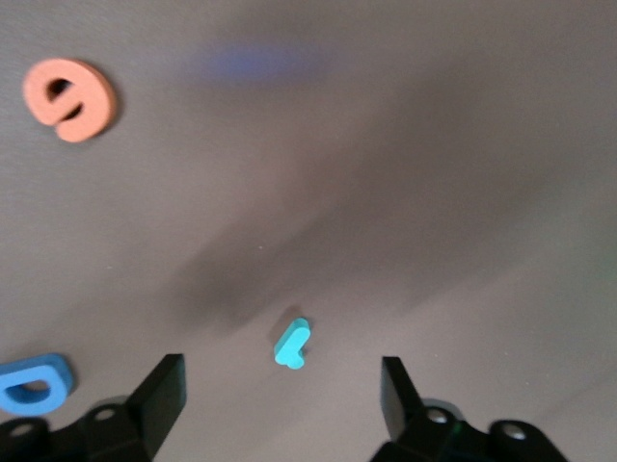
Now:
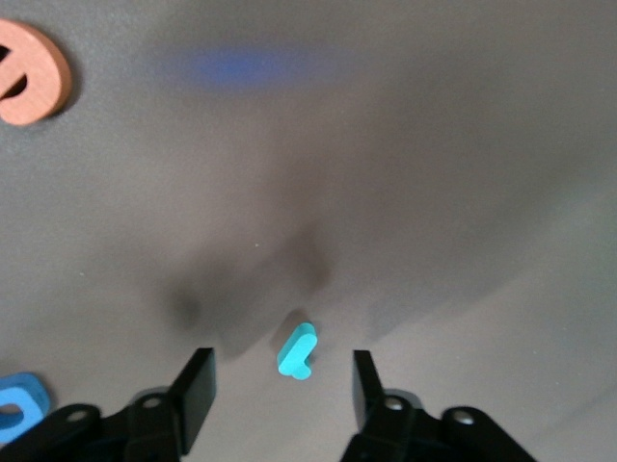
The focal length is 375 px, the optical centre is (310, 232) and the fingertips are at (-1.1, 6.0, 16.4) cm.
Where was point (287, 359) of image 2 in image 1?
[282, 350]
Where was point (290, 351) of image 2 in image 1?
[286, 343]
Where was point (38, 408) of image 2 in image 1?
[63, 386]
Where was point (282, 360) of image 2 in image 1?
[279, 351]
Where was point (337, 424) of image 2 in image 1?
[326, 414]
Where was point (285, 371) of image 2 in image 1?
[281, 361]
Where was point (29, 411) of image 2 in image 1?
[55, 388]
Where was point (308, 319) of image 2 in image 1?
[303, 314]
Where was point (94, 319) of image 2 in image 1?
[117, 307]
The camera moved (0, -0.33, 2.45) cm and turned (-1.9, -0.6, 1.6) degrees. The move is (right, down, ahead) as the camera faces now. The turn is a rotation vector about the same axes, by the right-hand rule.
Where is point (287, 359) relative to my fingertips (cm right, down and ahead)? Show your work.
Same point in image 1: (282, 350)
Lens distortion: small
Without the rotation = (282, 350) rotated by (1.9, 0.6, -1.6) degrees = (289, 337)
Parallax in y = 337 - 359 = -22 px
Pixels from centre = 337 - 232 = 105 px
Depth = (focal length * move down - pixels from centre * move ahead) / parallax = (375 * (-0.33) - 105 * 2.45) / (-22) = (-123.75 - 257.25) / (-22) = -381 / (-22) = 17.3 cm
Right of the camera = (x - centre x) * depth / focal length = (287 - 310) * 17.3 / 375 = -1.1 cm
Down from the camera = (y - centre y) * depth / focal length = (359 - 232) * 17.3 / 375 = 5.9 cm
Offset = (right, down, depth) - fingertips = (-1.1, 5.9, 17.3) - (-1.1, 6.0, 16.4) = (0.0, -0.1, 0.9) cm
Would closing now pinch that exact spot? maybe
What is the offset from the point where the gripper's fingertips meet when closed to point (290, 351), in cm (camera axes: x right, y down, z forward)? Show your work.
Same point in image 1: (286, 343)
Lens distortion: small
Without the rotation = (286, 343) rotated by (1.9, 0.6, -1.6) degrees = (293, 330)
Parallax in y = 330 - 351 = -21 px
Pixels from centre = 330 - 232 = 98 px
Depth = (focal length * move down - pixels from centre * move ahead) / parallax = (375 * (-0.33) - 98 * 2.45) / (-21) = (-123.75 - 240.1) / (-21) = -363.85 / (-21) = 17.3 cm
Right of the camera = (x - centre x) * depth / focal length = (290 - 310) * 17.3 / 375 = -0.9 cm
Down from the camera = (y - centre y) * depth / focal length = (351 - 232) * 17.3 / 375 = 5.5 cm
Offset = (right, down, depth) - fingertips = (-0.9, 5.5, 17.3) - (-1.1, 6.0, 16.4) = (0.2, -0.5, 0.9) cm
Would closing now pinch that exact spot? maybe
